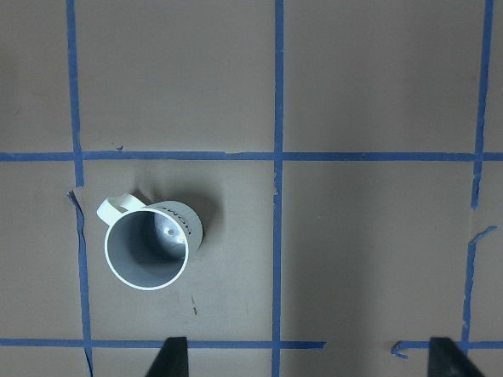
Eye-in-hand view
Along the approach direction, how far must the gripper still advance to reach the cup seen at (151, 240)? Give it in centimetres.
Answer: 32.3 centimetres
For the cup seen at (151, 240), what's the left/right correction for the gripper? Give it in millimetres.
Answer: left by 166 millimetres
